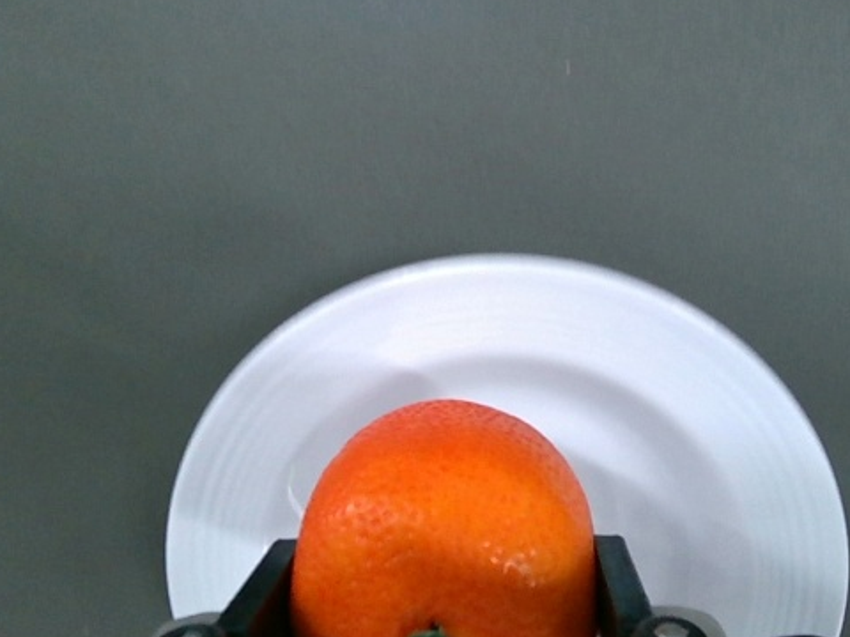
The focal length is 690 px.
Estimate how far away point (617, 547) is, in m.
0.15
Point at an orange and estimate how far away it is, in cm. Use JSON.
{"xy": [443, 574], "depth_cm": 12.3}
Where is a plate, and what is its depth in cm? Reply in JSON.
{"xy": [695, 453], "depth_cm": 21.5}
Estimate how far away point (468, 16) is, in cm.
21.1
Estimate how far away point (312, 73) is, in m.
0.22
